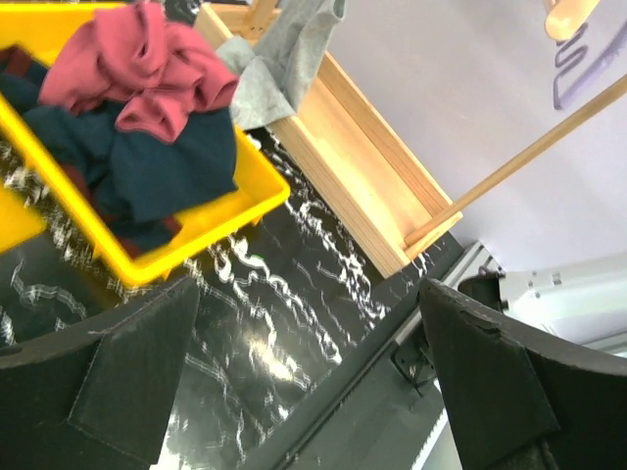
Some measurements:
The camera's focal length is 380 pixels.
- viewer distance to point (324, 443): 43.4 centimetres
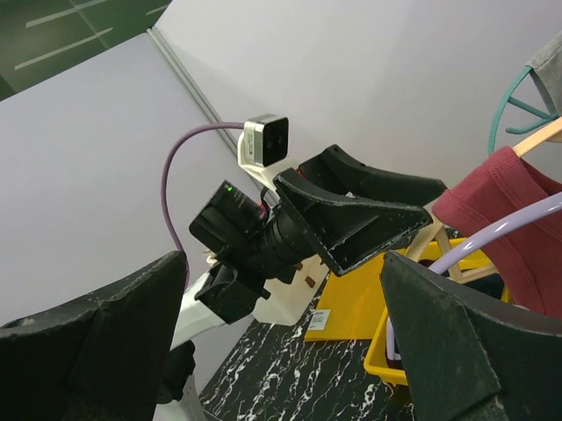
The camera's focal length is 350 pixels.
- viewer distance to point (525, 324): 7.0 centimetres
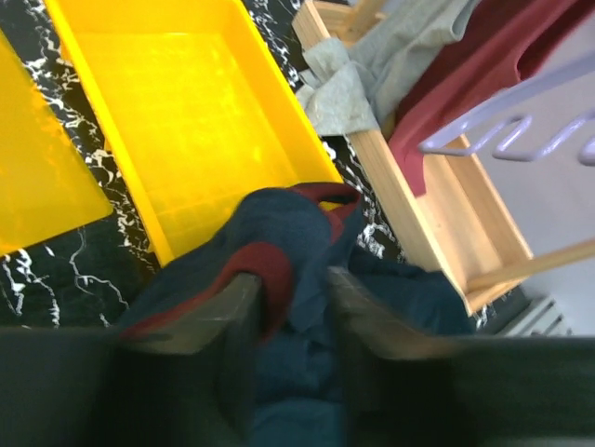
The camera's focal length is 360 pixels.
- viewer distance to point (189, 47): 51.1 centimetres
